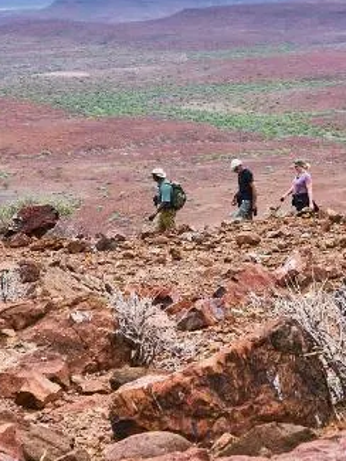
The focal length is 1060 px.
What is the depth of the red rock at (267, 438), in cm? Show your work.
Edges: (223, 447), (316, 436)
Physical span ≈ 32.7 cm
Span in the image = sqrt((316 - 223)^2 + (447 - 436)^2) = 94 px
Distance from the camera = focal length * physical span / span in the image = 1060 * 32.7 / 94 = 368.7 cm
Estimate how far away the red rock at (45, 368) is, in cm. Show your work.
Edges: (19, 360), (70, 384)
Physical span ≈ 31.0 cm
Span in the image = sqrt((70 - 19)^2 + (384 - 360)^2) = 56 px
Distance from the camera = focal length * physical span / span in the image = 1060 * 31.0 / 56 = 586.8 cm
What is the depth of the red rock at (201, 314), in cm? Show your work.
Edges: (176, 323), (226, 311)
Physical span ≈ 33.0 cm
Span in the image = sqrt((226 - 176)^2 + (323 - 311)^2) = 51 px
Distance from the camera = focal length * physical span / span in the image = 1060 * 33.0 / 51 = 685.9 cm
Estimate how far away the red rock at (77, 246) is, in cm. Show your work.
Edges: (64, 247), (90, 243)
Physical span ≈ 27.4 cm
Span in the image = sqrt((90 - 64)^2 + (247 - 243)^2) = 26 px
Distance from the camera = focal length * physical span / span in the image = 1060 * 27.4 / 26 = 1117.1 cm
